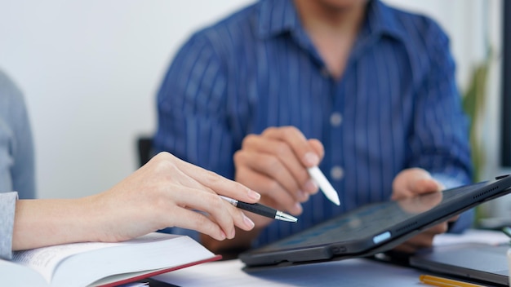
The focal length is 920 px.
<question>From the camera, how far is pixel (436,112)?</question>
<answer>Estimated at 157.1 cm.</answer>
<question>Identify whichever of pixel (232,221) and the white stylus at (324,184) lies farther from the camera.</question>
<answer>It's the white stylus at (324,184).</answer>
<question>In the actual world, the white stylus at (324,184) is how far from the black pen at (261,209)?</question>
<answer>Looks like 16.4 cm.</answer>
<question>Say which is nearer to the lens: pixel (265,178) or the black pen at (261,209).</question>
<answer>The black pen at (261,209), I think.</answer>
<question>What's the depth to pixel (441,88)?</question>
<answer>About 160.6 cm from the camera.</answer>
